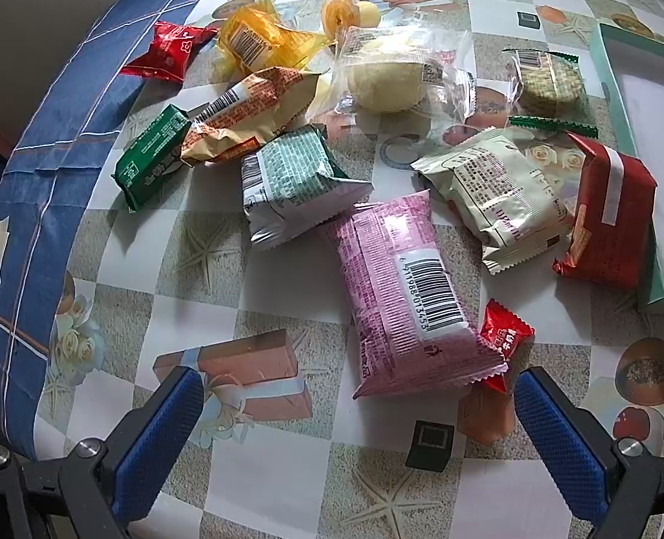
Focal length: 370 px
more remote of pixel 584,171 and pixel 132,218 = Pixel 132,218
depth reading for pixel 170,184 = 10 inches
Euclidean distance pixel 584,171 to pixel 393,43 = 5 inches
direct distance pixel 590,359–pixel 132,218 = 12 inches
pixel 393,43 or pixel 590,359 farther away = Pixel 393,43
